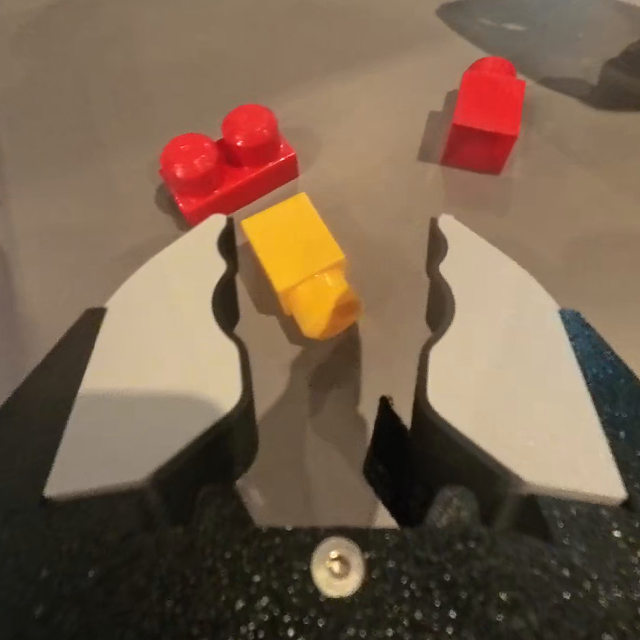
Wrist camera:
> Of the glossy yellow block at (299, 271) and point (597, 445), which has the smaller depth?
point (597, 445)
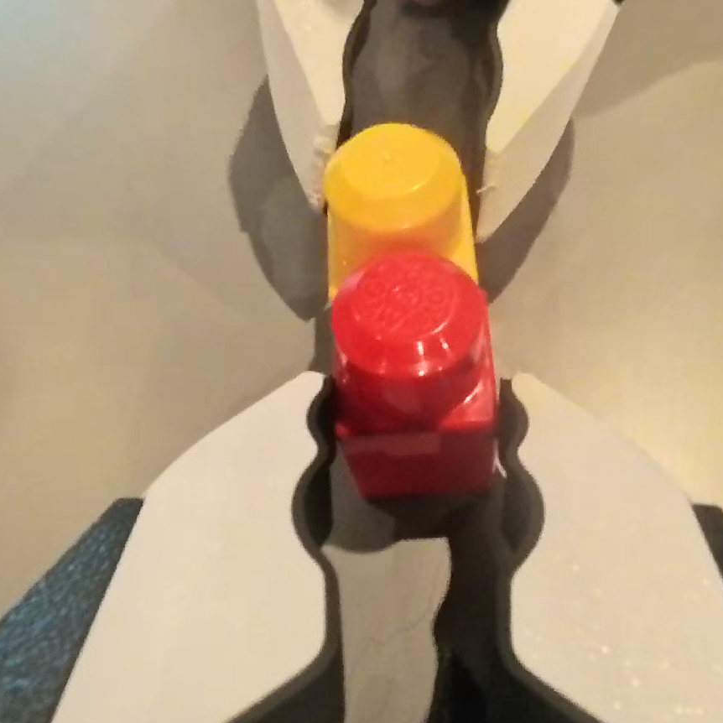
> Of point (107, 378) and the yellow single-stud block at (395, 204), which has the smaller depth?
yellow single-stud block at (395, 204)
